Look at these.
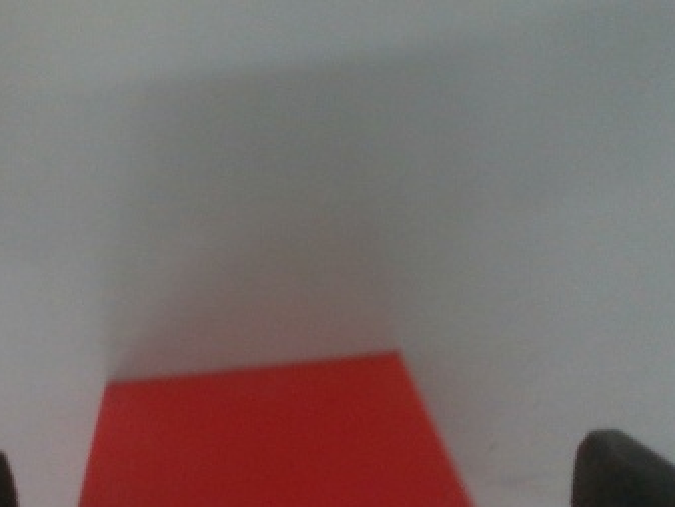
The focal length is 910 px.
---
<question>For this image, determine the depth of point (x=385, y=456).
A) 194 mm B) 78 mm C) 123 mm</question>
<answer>C</answer>
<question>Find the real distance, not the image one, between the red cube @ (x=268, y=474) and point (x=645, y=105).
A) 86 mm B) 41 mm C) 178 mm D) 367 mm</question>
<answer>A</answer>
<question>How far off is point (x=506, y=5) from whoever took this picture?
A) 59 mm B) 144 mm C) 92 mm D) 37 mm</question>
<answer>B</answer>
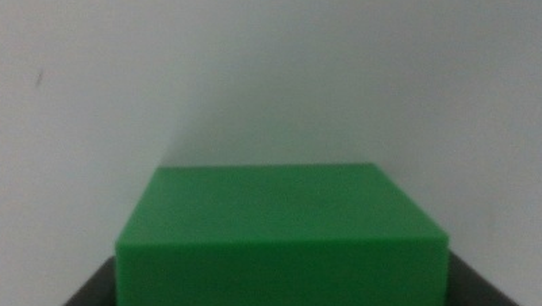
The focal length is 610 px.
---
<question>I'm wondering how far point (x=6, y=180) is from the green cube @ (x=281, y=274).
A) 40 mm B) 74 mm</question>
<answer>B</answer>
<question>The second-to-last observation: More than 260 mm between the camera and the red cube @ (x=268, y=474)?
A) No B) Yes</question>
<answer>A</answer>
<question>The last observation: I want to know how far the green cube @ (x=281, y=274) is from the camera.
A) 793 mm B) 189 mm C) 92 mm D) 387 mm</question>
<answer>C</answer>
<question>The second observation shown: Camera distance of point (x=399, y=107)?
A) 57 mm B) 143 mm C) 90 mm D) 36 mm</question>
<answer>B</answer>
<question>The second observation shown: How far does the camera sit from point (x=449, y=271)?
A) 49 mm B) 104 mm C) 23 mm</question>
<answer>B</answer>
